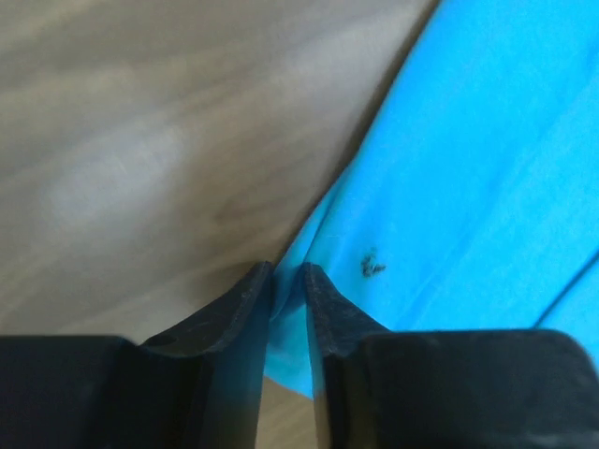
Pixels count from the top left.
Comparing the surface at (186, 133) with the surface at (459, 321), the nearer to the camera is the surface at (186, 133).
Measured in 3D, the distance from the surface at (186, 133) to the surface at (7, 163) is 2 in.
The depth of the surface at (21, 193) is 5 in.
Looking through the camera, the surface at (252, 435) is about 4 in away.
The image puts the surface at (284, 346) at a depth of 6 in.
